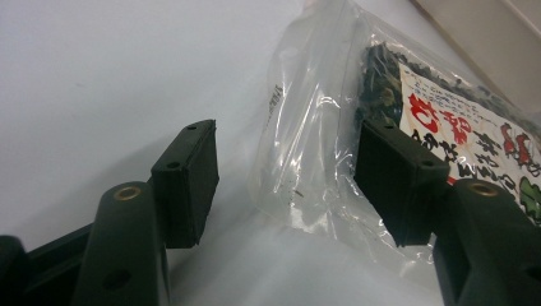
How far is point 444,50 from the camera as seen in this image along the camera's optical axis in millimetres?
270

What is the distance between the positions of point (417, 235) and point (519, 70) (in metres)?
0.25

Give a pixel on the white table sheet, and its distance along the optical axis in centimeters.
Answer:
(96,83), 11.6 centimeters

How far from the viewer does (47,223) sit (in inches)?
3.57

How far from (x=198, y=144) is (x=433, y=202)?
0.07 m

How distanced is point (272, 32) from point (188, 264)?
14.2 cm

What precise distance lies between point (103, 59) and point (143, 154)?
49 mm

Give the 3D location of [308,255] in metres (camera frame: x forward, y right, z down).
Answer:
(0.125, 0.017, 0.046)

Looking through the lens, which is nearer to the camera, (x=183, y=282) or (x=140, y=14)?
(x=183, y=282)

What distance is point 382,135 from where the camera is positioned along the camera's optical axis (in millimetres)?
91

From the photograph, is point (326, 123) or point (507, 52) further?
point (507, 52)

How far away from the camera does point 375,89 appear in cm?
16.6

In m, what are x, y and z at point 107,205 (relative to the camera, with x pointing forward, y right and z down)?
(0.065, -0.038, 0.012)

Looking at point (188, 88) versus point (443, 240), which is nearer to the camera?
point (443, 240)

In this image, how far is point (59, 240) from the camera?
0.07 metres

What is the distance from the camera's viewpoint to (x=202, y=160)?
8.4cm

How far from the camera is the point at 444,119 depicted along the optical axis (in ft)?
0.57

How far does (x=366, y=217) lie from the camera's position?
134mm
